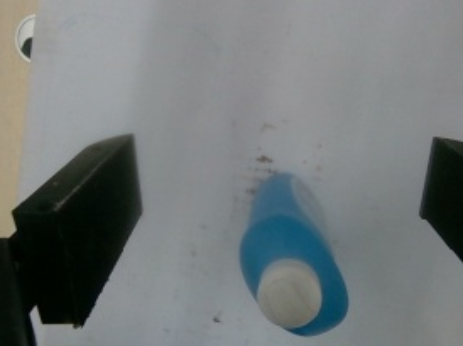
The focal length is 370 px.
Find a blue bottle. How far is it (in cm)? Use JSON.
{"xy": [293, 267], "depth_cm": 18.7}
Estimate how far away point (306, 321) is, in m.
0.181
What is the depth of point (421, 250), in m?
0.358
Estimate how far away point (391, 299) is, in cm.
36.5
